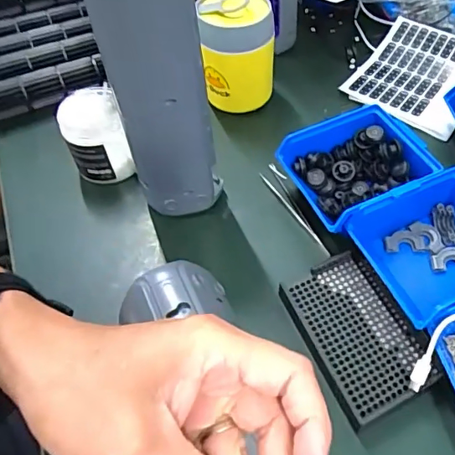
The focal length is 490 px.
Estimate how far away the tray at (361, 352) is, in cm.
42.1
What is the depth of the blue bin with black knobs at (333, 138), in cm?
51.6
